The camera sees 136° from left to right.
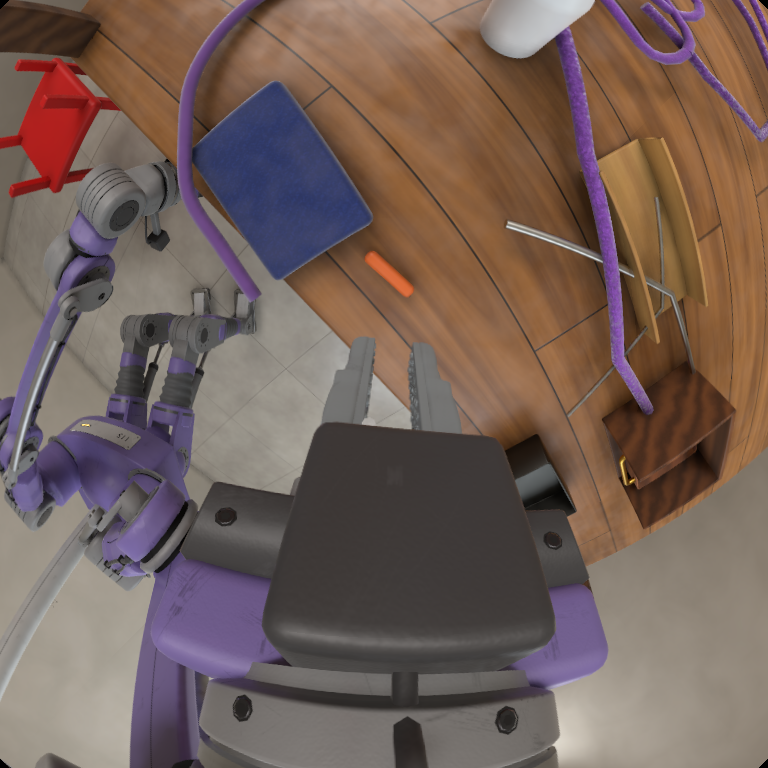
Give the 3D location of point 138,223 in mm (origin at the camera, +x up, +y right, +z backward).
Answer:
(645, -987, -923)

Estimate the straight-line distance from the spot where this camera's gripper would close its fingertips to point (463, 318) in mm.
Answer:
206

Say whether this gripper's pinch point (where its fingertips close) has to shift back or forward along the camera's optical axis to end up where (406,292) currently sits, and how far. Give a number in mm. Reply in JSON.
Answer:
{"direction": "forward", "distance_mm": 152}

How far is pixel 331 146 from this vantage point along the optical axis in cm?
24.9

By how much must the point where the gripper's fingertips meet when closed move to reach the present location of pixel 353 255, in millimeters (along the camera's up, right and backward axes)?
(116, -36, -145)

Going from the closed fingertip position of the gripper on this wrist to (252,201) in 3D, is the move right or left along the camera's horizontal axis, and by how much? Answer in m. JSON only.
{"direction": "left", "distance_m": 0.130}

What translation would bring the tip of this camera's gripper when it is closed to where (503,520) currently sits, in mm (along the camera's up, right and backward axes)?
(-33, 11, 131)

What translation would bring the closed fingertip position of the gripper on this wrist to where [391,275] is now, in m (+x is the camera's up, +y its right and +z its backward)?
(0.093, 0.003, -0.142)

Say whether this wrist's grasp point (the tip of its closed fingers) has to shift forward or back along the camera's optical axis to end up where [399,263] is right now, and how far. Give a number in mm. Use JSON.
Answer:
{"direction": "forward", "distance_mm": 148}

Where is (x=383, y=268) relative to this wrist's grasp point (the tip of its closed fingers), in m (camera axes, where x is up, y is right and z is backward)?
(0.099, -0.005, -0.139)

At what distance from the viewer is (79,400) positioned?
4.029ft

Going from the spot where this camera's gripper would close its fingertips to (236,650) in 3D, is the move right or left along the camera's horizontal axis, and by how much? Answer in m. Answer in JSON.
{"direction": "left", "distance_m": 0.026}

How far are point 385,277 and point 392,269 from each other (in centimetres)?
1.1

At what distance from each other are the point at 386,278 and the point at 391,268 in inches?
0.45

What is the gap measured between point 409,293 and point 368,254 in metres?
0.058

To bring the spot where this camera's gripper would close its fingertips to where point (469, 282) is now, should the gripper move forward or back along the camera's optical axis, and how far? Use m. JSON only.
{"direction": "forward", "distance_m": 0.155}

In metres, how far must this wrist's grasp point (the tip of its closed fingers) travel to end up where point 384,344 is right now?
0.205

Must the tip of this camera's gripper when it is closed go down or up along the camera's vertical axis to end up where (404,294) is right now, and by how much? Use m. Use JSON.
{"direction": "up", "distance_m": 0.076}

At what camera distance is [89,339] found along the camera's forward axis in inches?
48.46

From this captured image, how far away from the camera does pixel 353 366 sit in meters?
0.133
